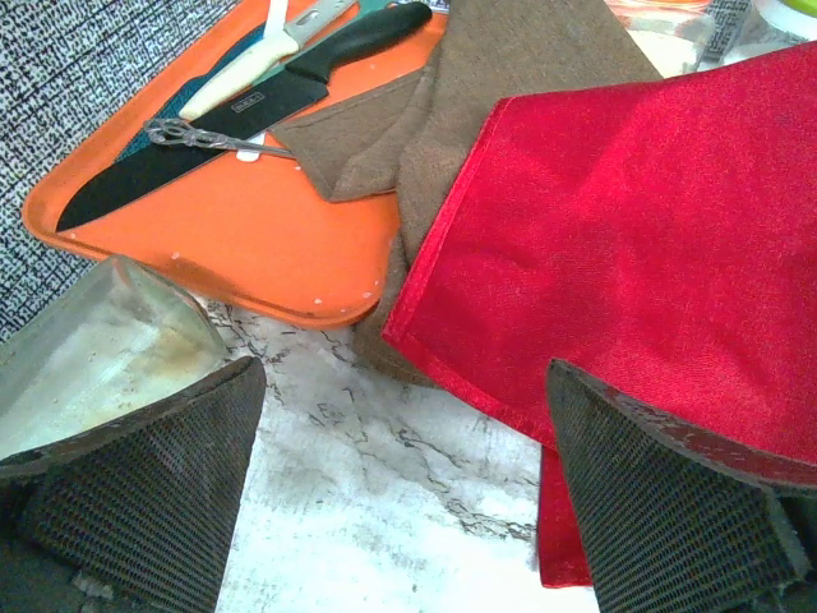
Q1. Is the strip of image to the left of the red cloth at (622, 233) narrower than the strip to its right? Format: JSON
A1. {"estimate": "no"}

Q2. With the camera turning leftward, would whatever is at the centre of the current view leave the shot later or earlier than the red cloth at (622, 233)? Format: JSON
A2. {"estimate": "later"}

Q3. If the hand sits mid-frame, which side of it, right or left, has less room to spare because of the orange tray at (245, 235)? Format: JSON
A3. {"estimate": "left"}

